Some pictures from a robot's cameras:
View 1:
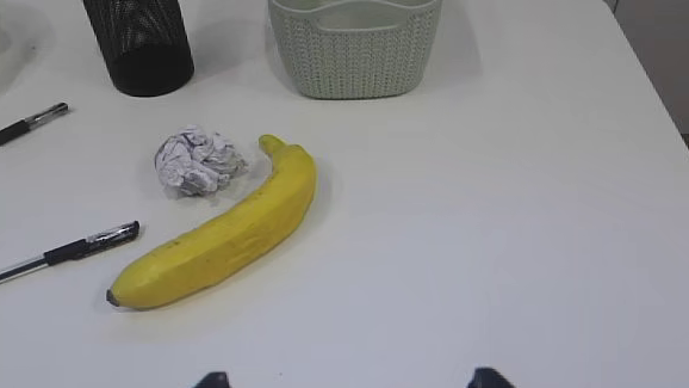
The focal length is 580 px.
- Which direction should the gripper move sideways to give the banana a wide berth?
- right
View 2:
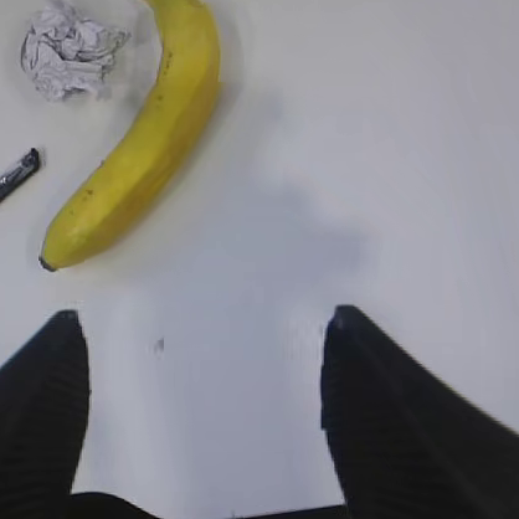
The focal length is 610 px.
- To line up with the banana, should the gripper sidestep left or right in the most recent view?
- left
